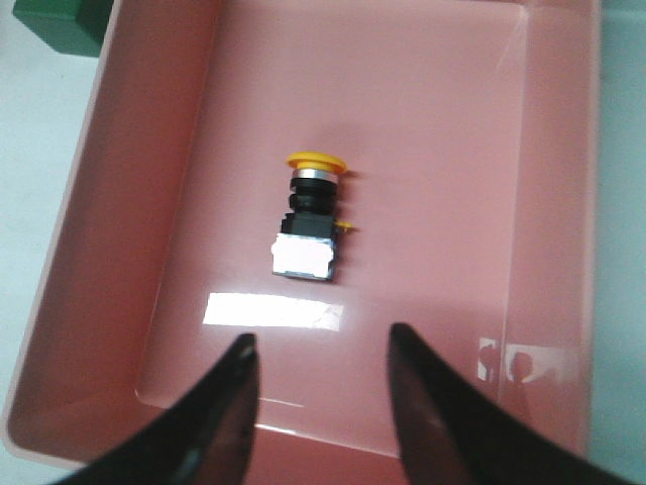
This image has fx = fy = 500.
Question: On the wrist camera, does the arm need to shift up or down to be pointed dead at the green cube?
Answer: up

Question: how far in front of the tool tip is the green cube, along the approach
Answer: about 25.6 centimeters

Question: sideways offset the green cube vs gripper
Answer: 16.7 centimeters to the left

